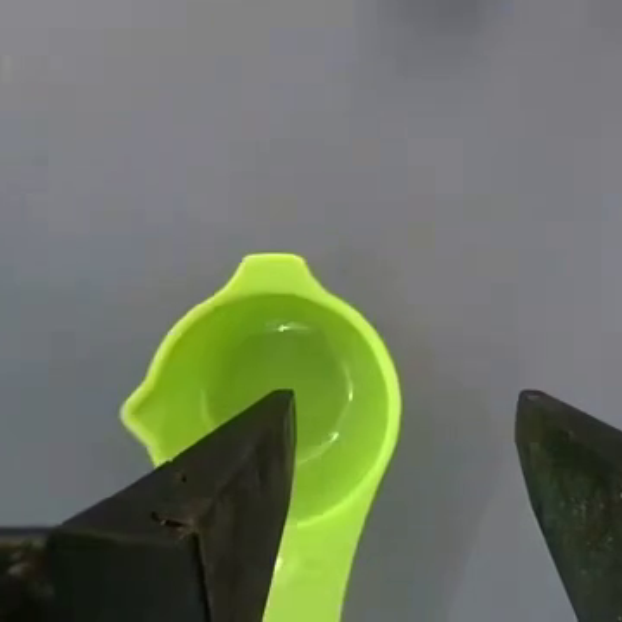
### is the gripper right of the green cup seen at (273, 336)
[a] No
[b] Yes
[b]

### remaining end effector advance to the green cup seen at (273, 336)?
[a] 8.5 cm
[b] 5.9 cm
[b]

